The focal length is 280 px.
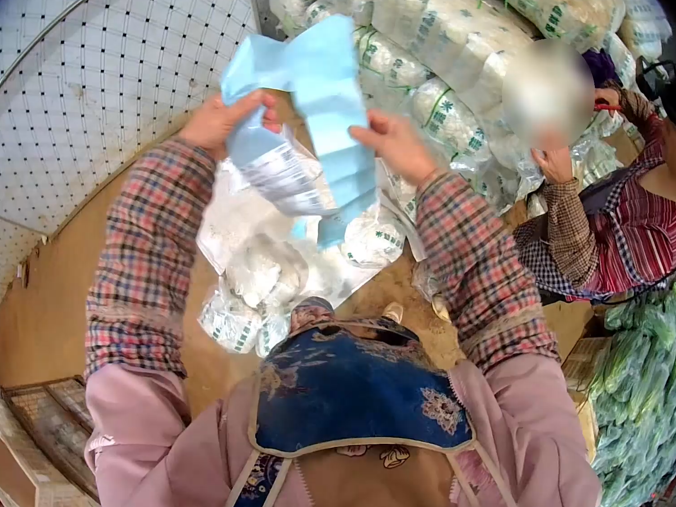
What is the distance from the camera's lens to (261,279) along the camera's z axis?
3.535 ft

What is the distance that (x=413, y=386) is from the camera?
0.244m

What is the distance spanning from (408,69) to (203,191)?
2.096 ft

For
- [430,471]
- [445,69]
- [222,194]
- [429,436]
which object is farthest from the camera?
[222,194]

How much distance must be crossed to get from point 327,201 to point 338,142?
110 millimetres

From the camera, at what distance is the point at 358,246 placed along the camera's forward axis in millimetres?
1186

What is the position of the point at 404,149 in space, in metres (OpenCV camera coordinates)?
(0.075, -0.117, 0.291)

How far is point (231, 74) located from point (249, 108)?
4.7cm

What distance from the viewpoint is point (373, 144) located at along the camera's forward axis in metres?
0.317

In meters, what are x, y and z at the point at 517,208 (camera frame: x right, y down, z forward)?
(1.059, -0.273, 1.374)

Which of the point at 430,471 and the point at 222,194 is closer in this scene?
the point at 430,471

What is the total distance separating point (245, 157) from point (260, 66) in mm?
113

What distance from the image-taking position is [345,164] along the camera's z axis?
1.186 ft

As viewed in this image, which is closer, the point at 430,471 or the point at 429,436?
the point at 430,471

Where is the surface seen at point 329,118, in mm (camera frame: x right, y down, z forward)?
(-9, -162, 305)

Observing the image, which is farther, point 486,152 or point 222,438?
point 486,152

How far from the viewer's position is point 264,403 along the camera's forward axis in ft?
0.690

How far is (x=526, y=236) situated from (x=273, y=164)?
0.855m

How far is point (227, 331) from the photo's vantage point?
103.5cm

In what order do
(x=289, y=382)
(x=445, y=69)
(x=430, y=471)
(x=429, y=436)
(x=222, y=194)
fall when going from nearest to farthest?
(x=430, y=471), (x=429, y=436), (x=289, y=382), (x=445, y=69), (x=222, y=194)

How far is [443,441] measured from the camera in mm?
179

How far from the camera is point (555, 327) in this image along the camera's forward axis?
1.291 meters

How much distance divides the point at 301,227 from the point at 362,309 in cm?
45.5
